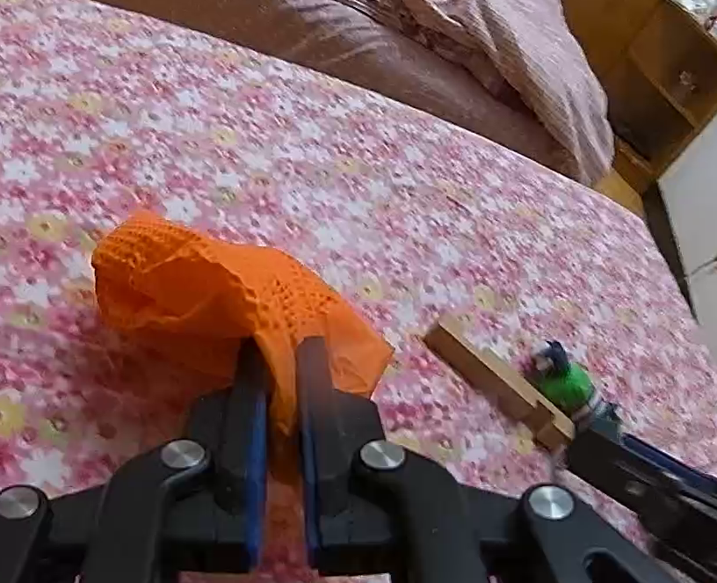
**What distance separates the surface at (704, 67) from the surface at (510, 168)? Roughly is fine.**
250 centimetres.

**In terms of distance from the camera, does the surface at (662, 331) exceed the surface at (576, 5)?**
No.

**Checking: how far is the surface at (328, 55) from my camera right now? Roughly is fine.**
69 centimetres.

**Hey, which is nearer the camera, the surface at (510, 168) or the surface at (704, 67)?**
The surface at (510, 168).

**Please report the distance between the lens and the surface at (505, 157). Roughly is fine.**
34 centimetres.

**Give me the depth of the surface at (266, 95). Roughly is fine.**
25 centimetres.

